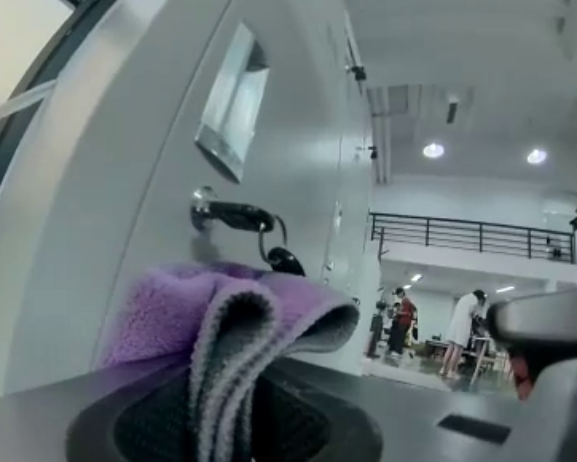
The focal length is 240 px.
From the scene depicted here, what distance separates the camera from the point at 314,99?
263 mm

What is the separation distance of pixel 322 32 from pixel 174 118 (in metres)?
0.346

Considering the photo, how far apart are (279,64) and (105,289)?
0.661 ft

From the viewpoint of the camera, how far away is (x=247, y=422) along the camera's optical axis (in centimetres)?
7.9

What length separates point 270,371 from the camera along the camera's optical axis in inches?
3.23

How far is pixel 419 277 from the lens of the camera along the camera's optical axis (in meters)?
6.443

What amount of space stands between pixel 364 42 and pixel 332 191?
1889 millimetres

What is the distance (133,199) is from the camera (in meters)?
0.073

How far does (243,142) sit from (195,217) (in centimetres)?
5.8

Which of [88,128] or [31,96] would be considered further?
[31,96]

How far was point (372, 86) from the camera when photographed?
67.04 inches

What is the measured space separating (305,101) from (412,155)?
669.5 cm

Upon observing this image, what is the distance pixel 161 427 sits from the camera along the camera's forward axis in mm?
58

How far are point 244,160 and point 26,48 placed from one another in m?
0.958

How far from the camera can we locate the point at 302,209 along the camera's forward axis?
0.240 meters

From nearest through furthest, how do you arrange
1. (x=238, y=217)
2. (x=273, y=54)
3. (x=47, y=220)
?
(x=47, y=220), (x=238, y=217), (x=273, y=54)

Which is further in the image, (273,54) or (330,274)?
(330,274)

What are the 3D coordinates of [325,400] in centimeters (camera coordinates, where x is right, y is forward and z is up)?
(1.4, 6.6, -5.1)

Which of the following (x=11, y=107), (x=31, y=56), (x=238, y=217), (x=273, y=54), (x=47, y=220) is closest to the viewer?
(x=47, y=220)

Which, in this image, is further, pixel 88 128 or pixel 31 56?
pixel 31 56

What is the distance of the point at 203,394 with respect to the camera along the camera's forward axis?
7.3cm

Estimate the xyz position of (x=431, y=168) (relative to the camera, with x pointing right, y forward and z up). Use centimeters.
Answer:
(372.5, 613.5, 158.0)

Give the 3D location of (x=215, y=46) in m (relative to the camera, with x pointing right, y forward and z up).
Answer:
(-0.032, 0.107, 0.099)
